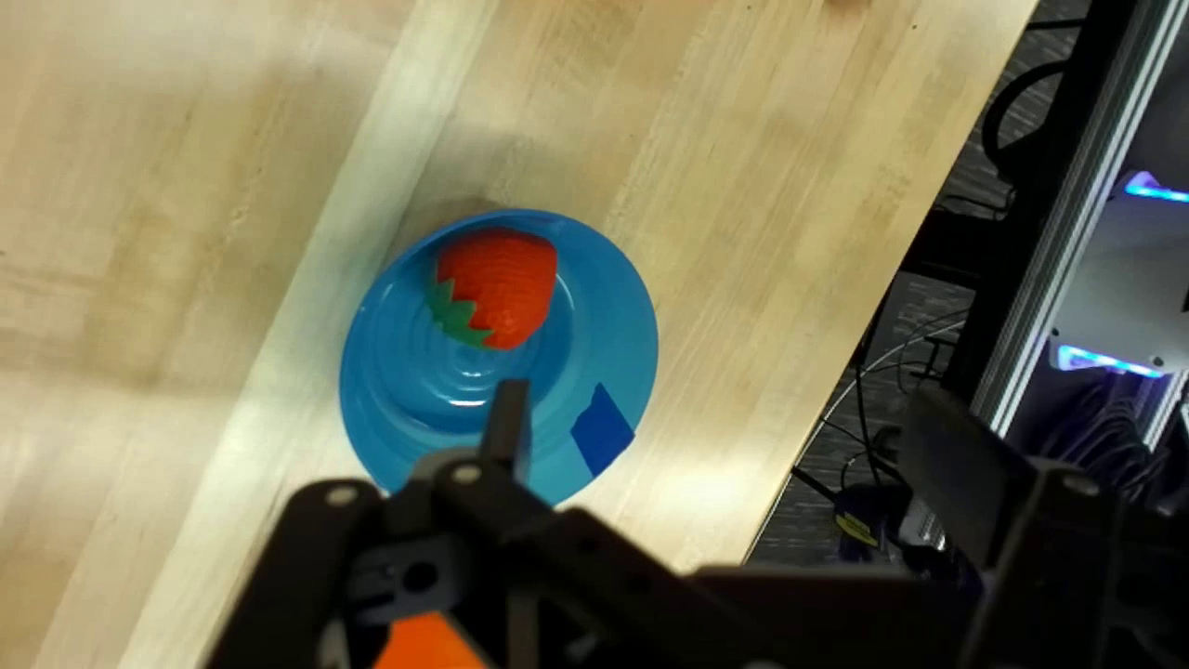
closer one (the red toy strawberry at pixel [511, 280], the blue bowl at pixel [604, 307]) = red toy strawberry
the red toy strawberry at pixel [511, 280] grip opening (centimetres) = 4
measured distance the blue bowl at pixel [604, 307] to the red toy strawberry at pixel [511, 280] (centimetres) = 6
